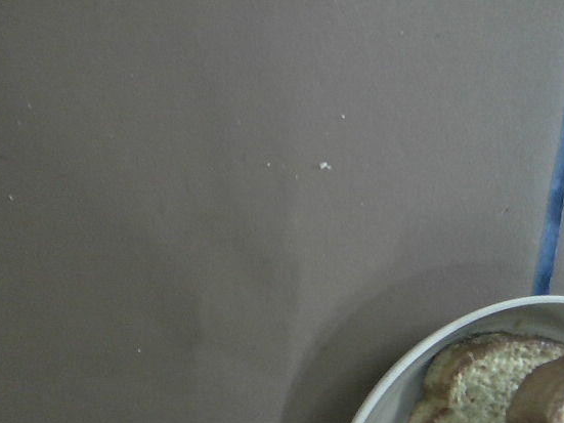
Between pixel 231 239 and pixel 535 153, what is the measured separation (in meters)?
0.156

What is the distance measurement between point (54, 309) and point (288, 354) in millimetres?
95

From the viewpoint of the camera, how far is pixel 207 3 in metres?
0.200

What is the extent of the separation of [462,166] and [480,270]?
1.99 inches

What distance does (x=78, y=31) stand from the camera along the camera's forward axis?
190mm

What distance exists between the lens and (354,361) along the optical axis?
0.691ft

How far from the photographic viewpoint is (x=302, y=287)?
0.206 m

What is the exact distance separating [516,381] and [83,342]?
0.172 meters

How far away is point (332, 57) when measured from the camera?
0.692 feet

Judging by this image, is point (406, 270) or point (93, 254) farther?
point (406, 270)

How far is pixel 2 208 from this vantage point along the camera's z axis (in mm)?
183

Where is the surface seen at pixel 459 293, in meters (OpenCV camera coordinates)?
(0.084, 0.039, 0.222)

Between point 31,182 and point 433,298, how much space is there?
0.177 metres

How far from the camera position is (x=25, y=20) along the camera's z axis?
186mm

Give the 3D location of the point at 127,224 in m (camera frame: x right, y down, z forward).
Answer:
(-0.062, 0.005, 0.192)

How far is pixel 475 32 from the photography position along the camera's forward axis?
0.226m

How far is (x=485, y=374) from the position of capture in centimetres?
18.6

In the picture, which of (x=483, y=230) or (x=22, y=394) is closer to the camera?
(x=22, y=394)

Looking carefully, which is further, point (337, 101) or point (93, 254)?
point (337, 101)

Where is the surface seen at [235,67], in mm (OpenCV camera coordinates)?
(-19, -61, 202)
